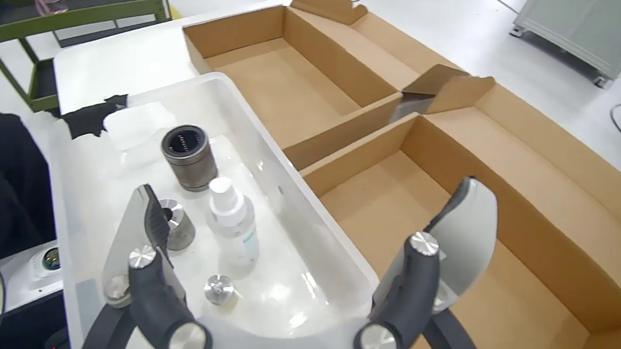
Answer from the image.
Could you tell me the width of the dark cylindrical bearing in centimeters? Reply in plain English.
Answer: Edge to edge, the dark cylindrical bearing spans 4.8 centimeters.
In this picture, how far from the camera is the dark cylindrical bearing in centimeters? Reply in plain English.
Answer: The dark cylindrical bearing sits 27.2 centimeters from the camera.
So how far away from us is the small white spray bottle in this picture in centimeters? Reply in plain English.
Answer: Seen from the camera, the small white spray bottle lies at a depth of 20.3 centimeters.
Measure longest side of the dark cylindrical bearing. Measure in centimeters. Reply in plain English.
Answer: The overall length of the dark cylindrical bearing works out to 7.9 centimeters.
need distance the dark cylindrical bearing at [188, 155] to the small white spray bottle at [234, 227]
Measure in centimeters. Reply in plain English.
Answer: The vector from the dark cylindrical bearing to the small white spray bottle has a length of 11.3 centimeters.
